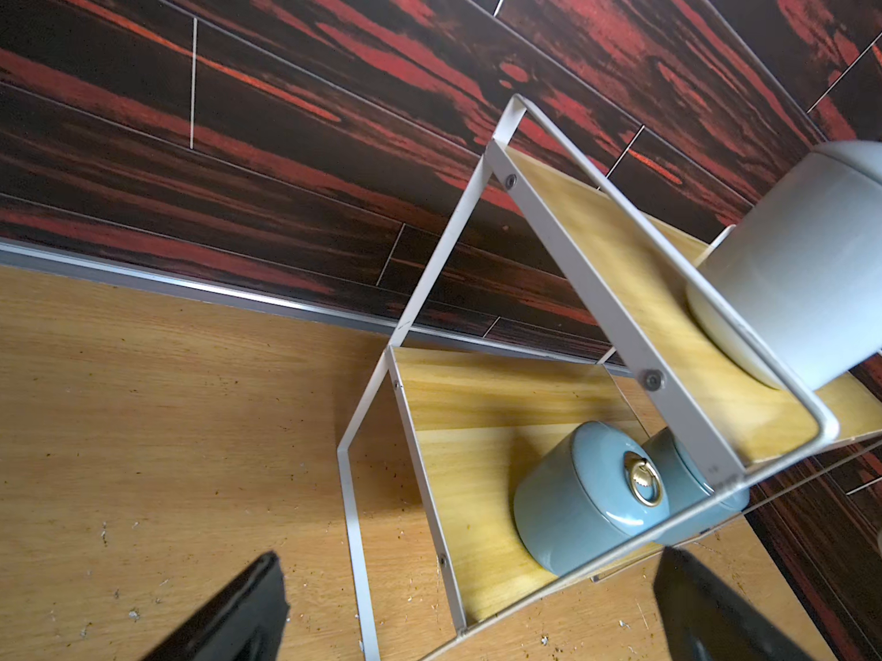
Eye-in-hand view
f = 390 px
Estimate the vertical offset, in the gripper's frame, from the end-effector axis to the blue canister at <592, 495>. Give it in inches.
Go 3.2 inches down.
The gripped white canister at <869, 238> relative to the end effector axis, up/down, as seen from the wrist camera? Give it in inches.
About 2.3 inches up.
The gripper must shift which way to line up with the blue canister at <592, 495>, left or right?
Right.
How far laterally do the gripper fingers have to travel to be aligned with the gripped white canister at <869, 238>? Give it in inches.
Should be 5.6 inches to the right.
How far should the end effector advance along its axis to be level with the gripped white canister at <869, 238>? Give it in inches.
About 3.0 inches, forward only.
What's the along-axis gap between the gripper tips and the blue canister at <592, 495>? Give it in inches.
About 4.0 inches, forward only.
